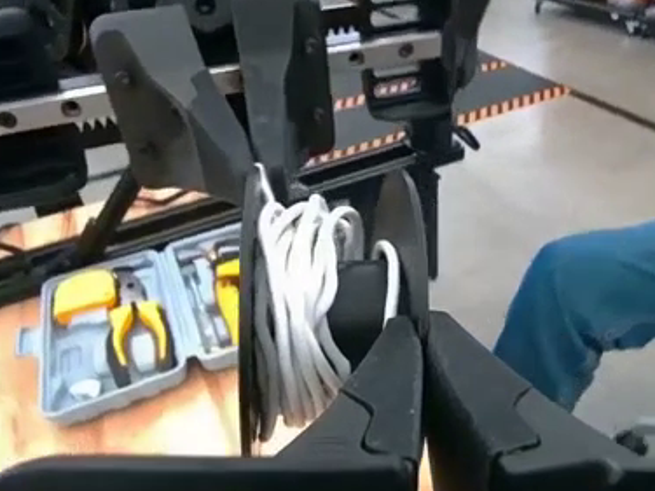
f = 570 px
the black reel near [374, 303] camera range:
117 millimeters.
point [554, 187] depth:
2043 millimeters.
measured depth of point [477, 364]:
80 millimeters.
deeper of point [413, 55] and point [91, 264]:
Point [91, 264].
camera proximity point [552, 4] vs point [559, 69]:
Point [559, 69].
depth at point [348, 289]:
118 millimeters.
